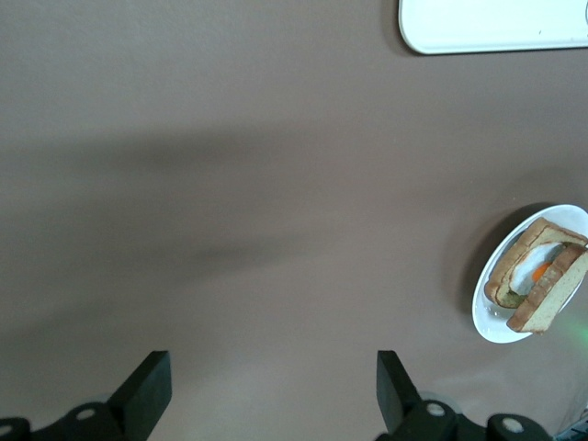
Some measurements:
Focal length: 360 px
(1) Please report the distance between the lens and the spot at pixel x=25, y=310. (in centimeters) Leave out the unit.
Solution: 30.4
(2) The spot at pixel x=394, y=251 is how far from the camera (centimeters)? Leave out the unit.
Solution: 42.7
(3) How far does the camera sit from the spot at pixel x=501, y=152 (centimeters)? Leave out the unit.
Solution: 43.0
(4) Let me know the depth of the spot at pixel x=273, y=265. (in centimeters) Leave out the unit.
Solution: 37.5
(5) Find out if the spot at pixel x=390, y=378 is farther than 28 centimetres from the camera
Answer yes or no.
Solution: No
